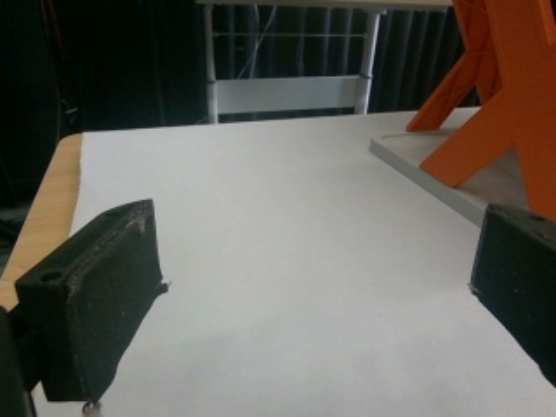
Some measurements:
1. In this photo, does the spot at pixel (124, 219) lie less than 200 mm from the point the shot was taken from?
yes
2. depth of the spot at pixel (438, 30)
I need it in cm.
213.2 cm
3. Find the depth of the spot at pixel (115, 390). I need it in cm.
14.2 cm
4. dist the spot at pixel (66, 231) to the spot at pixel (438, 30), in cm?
238.6 cm
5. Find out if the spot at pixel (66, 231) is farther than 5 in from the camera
yes
